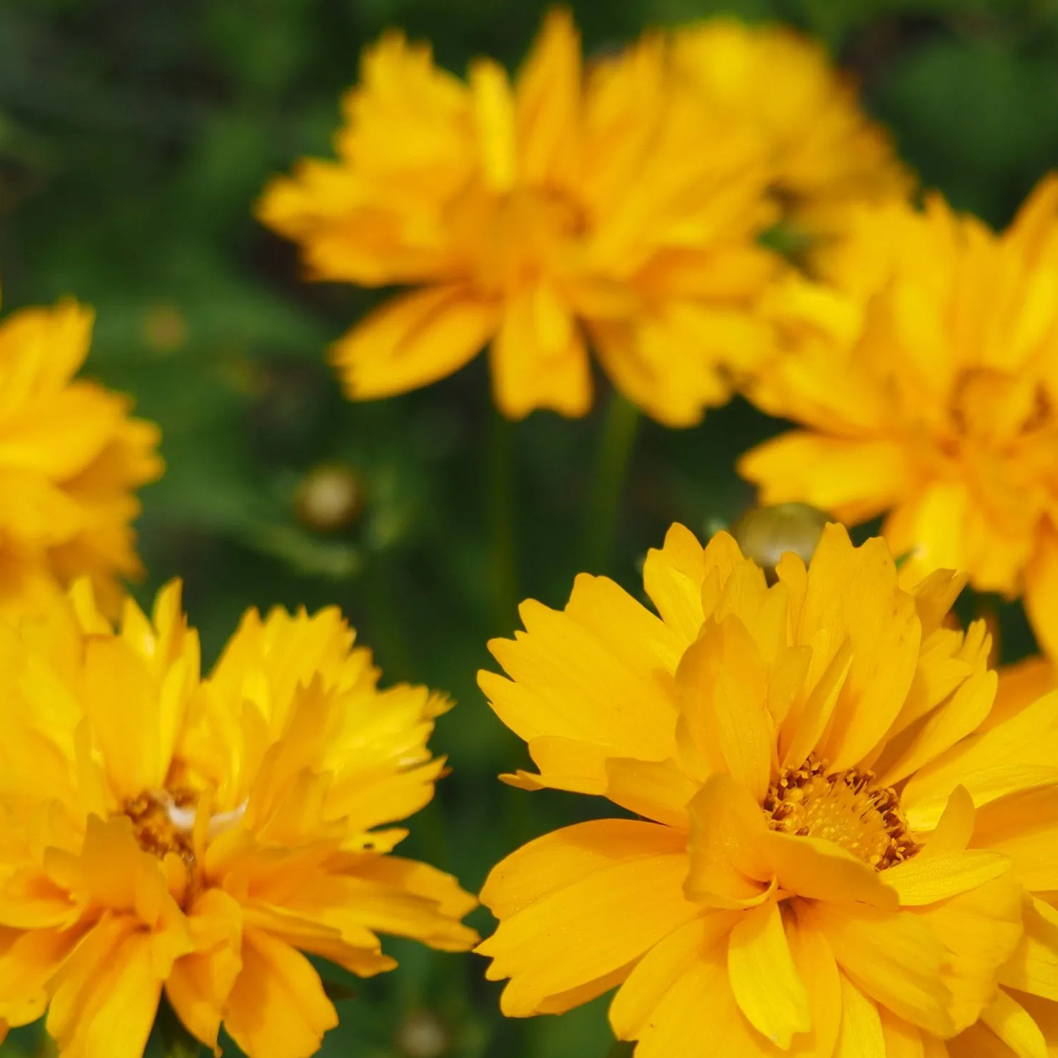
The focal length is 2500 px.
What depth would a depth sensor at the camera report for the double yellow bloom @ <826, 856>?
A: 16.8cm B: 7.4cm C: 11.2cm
A: 16.8cm
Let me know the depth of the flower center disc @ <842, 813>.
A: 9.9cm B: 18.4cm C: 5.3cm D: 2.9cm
B: 18.4cm
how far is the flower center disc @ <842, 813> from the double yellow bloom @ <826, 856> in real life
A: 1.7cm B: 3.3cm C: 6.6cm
A: 1.7cm
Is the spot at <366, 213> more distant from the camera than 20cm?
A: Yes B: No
A: Yes
